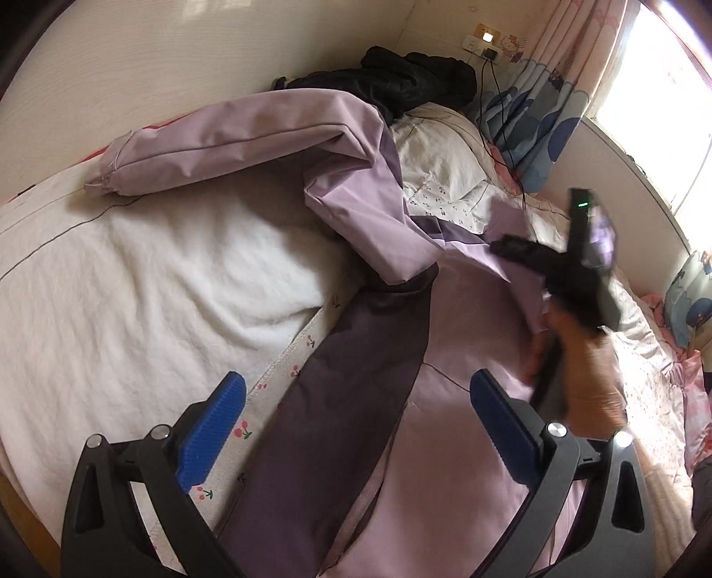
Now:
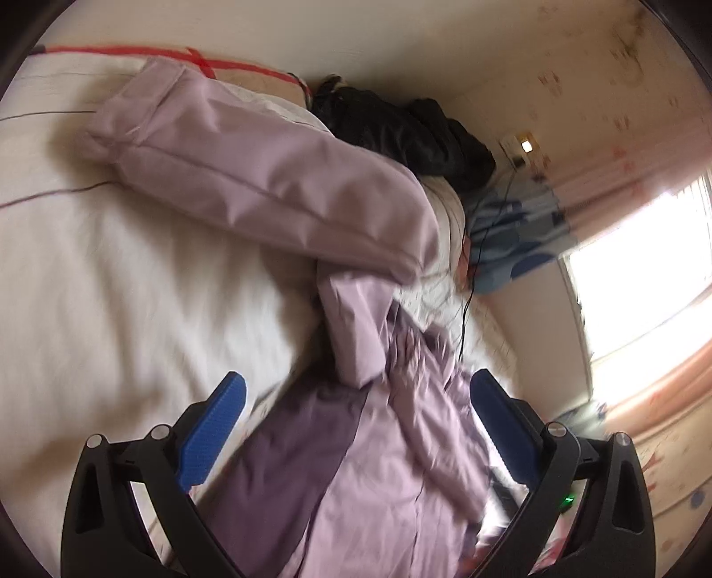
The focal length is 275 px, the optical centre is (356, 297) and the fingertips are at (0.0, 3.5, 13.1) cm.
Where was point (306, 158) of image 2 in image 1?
[219, 116]
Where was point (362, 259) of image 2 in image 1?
[296, 148]
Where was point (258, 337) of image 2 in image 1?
[262, 263]
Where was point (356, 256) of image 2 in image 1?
[285, 148]
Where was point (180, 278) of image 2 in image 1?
[175, 233]
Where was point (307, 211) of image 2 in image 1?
[234, 141]
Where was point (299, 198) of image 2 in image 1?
[224, 137]
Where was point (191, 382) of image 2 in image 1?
[200, 303]
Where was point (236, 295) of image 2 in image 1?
[227, 234]
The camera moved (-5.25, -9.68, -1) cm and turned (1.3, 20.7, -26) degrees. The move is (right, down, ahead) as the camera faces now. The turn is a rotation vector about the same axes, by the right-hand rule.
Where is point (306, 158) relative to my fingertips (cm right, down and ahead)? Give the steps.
Match in image 1: (219, 116)
Lens distortion: too large to triangulate
Estimated depth ≈ 12.9 cm
Right of the camera ≈ -2.6 cm
Down from the camera ≈ -7.3 cm
Offset = (right, down, depth) − fingertips = (-2.6, -7.3, 12.9) − (0.0, 3.5, 13.1) = (-2.6, -10.8, -0.2) cm
Between the fingers? no
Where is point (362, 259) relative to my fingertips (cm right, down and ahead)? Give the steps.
Match in image 1: (296, 148)
Lens distortion: too large to triangulate
Estimated depth ≈ 15.6 cm
Right of the camera = (x − centre x) × depth ÷ focal length = (362 − 356) × 15.6 ÷ 275 = 0.3 cm
Down from the camera = (y − centre y) × depth ÷ focal length = (259 − 297) × 15.6 ÷ 275 = -2.2 cm
Offset = (right, down, depth) − fingertips = (0.3, -2.2, 15.6) − (0.0, 3.5, 13.1) = (0.3, -5.7, 2.5) cm
Between the fingers? no
